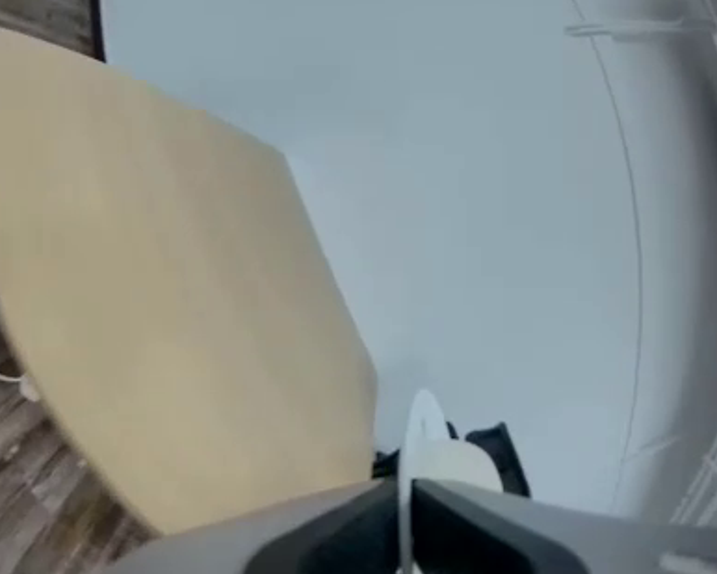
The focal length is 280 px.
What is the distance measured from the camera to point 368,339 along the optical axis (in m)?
1.207

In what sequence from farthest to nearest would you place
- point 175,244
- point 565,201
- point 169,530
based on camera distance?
point 565,201 > point 175,244 > point 169,530

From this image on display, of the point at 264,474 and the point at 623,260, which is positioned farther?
the point at 623,260

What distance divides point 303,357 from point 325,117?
882 mm

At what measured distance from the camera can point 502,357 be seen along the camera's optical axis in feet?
3.909

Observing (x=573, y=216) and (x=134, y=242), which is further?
(x=573, y=216)

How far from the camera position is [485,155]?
1.006m

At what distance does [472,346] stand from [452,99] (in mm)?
1028

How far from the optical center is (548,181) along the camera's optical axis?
1.002 m

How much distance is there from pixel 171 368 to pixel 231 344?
0.419 ft

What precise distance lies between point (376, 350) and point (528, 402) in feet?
2.918

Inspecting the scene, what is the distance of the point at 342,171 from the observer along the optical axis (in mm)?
1059

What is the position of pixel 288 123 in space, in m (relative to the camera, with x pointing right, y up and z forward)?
(-0.268, 0.625, 1.028)

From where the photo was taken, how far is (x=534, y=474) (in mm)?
1376

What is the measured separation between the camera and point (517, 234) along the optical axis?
1.063 meters

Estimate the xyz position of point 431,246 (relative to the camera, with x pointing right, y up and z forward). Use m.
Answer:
(0.287, 0.168, 1.100)

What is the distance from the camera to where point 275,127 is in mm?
1033
